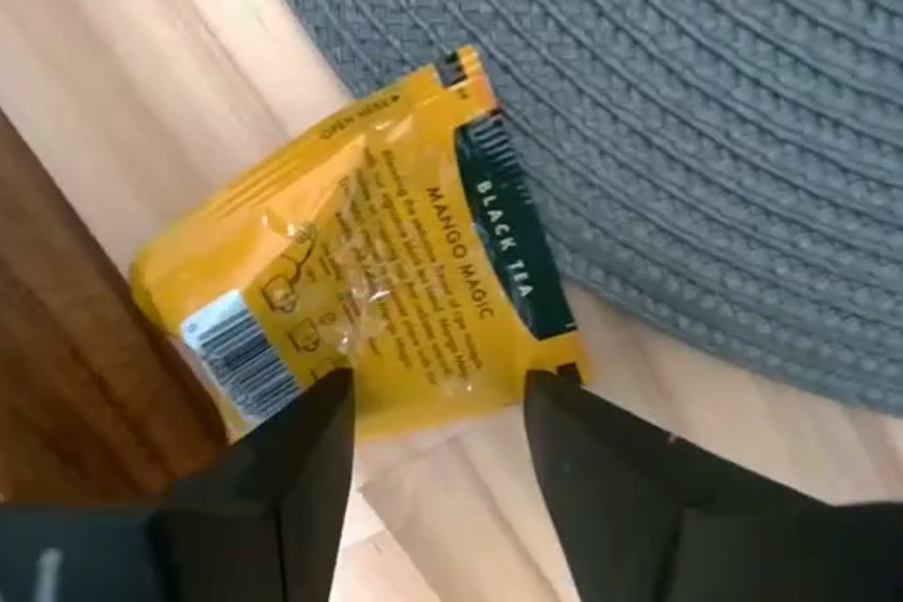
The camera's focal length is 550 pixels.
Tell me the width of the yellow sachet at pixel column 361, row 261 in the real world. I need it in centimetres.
6.4

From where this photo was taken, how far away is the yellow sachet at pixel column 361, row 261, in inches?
3.7

